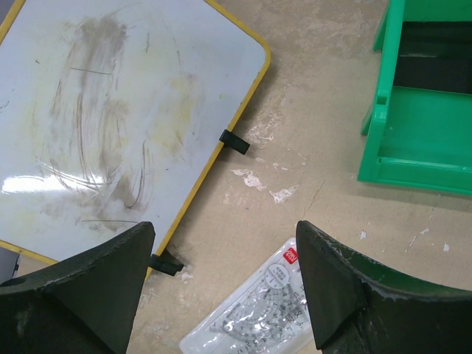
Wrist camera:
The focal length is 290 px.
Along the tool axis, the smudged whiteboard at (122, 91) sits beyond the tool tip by 159 mm.
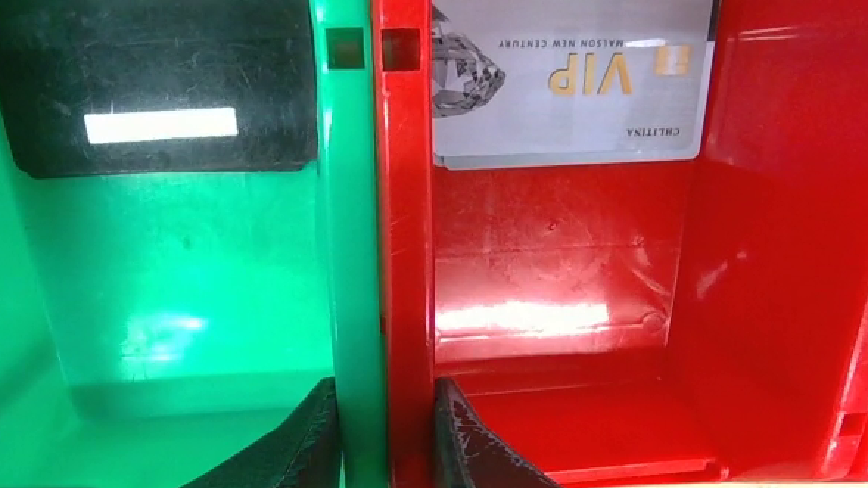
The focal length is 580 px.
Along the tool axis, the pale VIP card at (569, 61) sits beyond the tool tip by 89 mm.
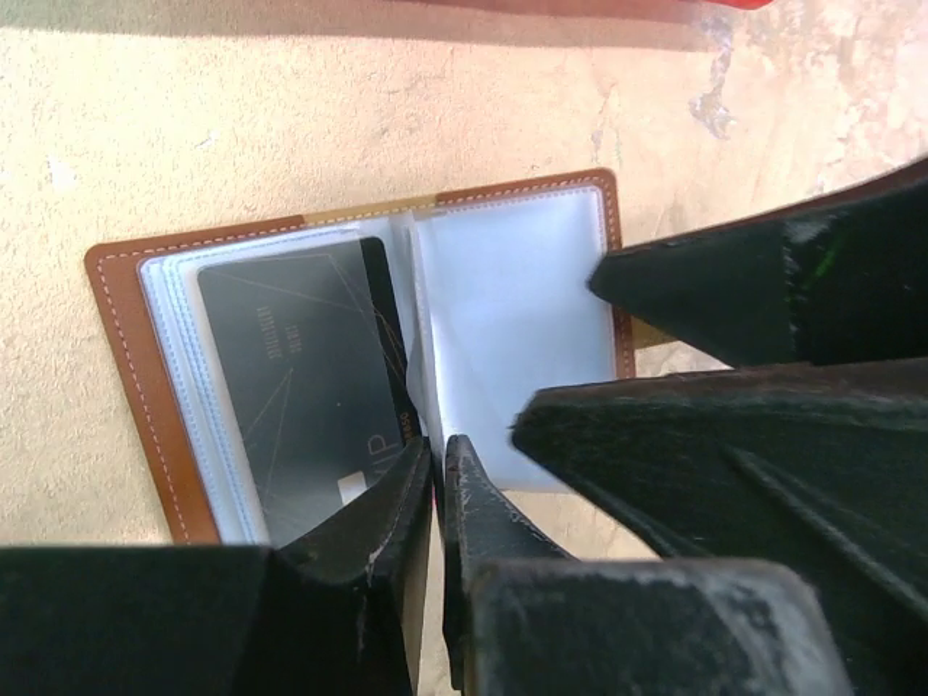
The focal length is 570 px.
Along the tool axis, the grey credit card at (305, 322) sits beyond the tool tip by 44 mm.
